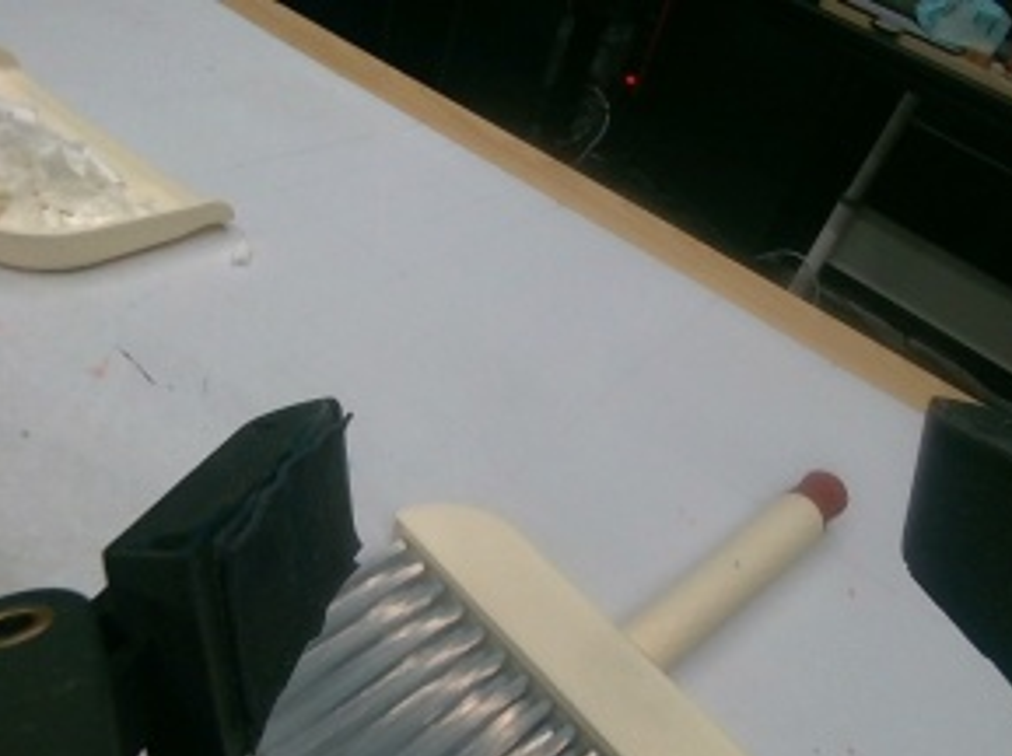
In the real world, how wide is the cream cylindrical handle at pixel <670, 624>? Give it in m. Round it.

Approximately 0.02 meters

